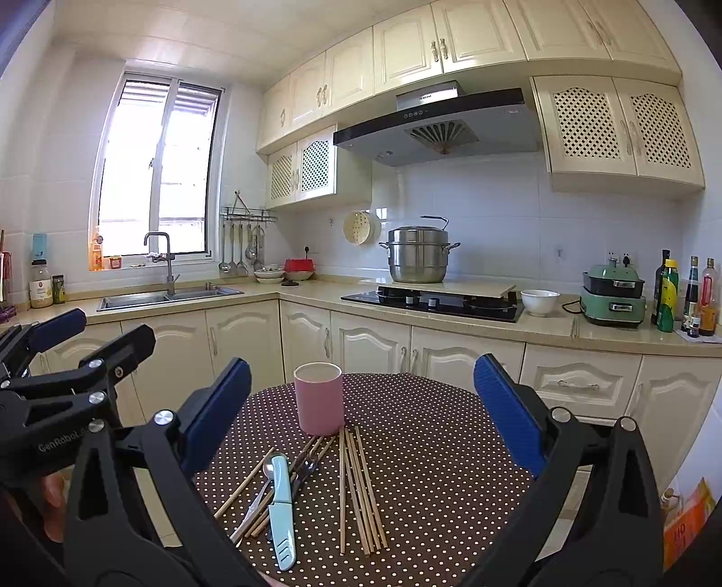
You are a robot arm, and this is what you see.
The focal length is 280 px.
Operator: What is the depth value of pixel x=362, y=258? No need to be exact. Tell me briefly.
Robot: 170 cm or so.
Operator: Work out how much farther pixel x=412, y=351 lies from the camera than pixel x=224, y=401 does. No need to be exact. Answer in a sentence.
Robot: Pixel x=412, y=351 sits 86 cm further back.
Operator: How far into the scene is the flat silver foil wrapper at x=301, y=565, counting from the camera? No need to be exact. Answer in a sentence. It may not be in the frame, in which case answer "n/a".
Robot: n/a
Operator: How much distance separates the camera from the dotted desk at x=442, y=452? No need to be exact. Answer in a sentence. It may not be in the frame, in which case answer "n/a".
Robot: The dotted desk at x=442, y=452 sits about 37 cm away.
